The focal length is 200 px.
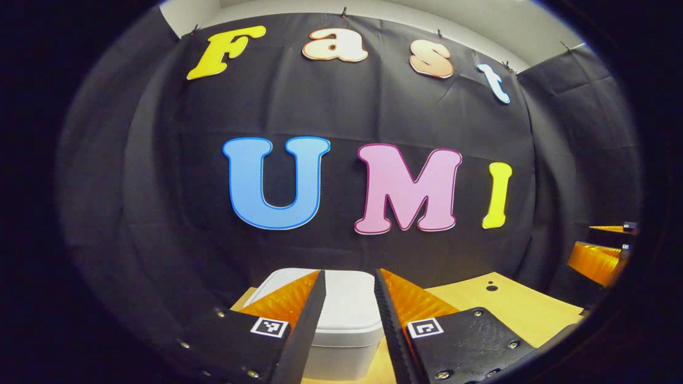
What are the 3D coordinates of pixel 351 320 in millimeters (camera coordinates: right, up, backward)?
(11, -205, -221)

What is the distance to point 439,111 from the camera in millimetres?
579

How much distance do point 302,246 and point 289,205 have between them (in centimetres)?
15.6

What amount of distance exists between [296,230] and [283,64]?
64.5cm

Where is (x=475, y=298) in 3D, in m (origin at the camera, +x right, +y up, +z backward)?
(0.514, -0.479, -0.526)

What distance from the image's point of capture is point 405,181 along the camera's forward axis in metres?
0.587

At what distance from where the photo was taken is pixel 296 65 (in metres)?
0.539

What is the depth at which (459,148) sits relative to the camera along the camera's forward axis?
1.937 feet

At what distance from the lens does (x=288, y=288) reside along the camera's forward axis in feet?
0.385

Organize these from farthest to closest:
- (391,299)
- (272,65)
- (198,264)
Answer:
(198,264), (272,65), (391,299)

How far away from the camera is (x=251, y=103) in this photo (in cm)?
53.5

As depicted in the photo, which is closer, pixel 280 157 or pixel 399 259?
pixel 280 157

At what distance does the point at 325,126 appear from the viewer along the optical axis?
569 millimetres

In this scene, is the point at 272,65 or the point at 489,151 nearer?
the point at 272,65

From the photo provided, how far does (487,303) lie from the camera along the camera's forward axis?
0.469 meters

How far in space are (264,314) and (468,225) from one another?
74.7 cm

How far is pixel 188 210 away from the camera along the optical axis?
0.561m

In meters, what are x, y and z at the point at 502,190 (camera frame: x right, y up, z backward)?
(0.660, 0.005, -0.612)

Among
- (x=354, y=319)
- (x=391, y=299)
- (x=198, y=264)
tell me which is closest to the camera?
(x=391, y=299)

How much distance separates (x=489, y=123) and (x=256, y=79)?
0.909 m

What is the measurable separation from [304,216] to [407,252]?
375 millimetres

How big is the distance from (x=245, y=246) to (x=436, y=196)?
2.199 feet
